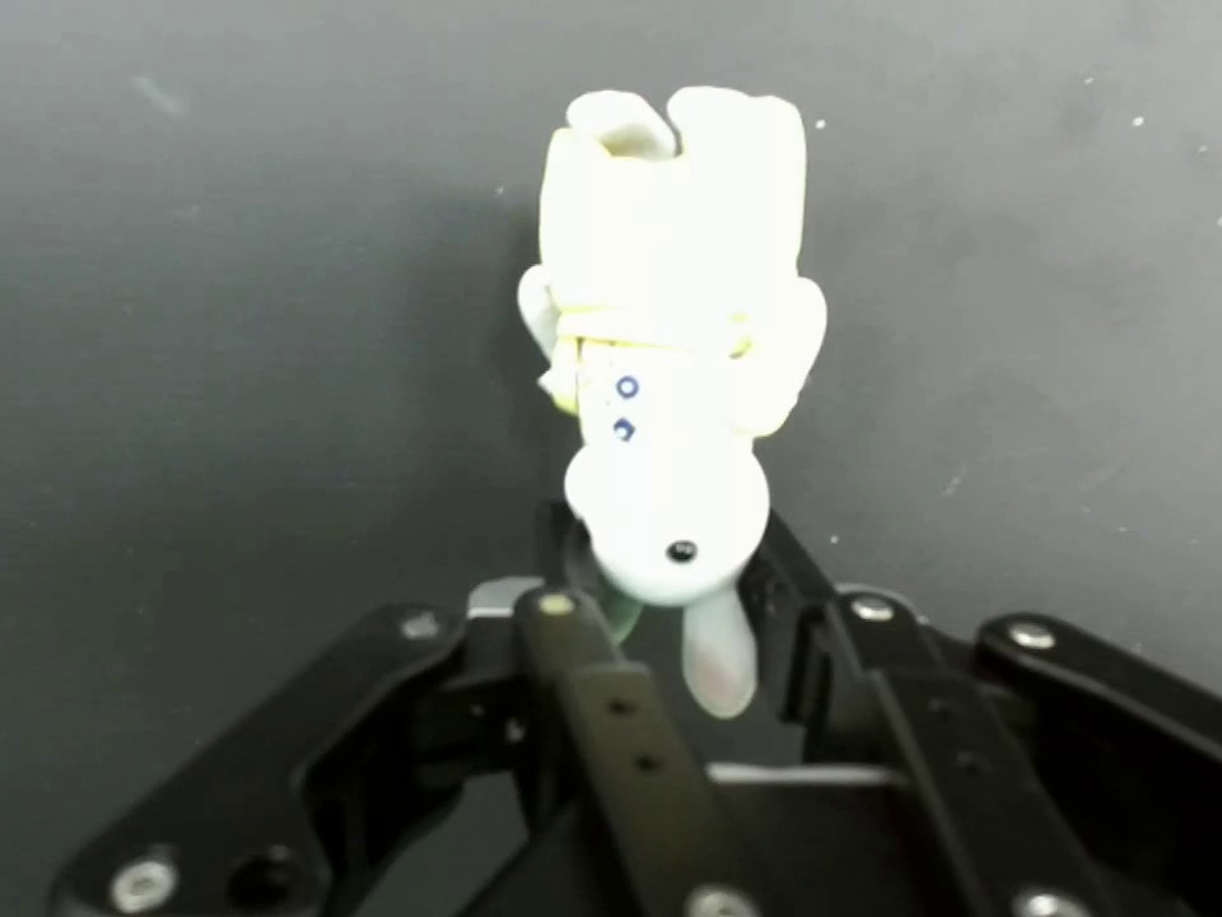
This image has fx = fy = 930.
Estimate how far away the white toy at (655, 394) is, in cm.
14.6
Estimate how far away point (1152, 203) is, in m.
0.195
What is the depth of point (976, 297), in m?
0.199
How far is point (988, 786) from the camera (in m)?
0.086
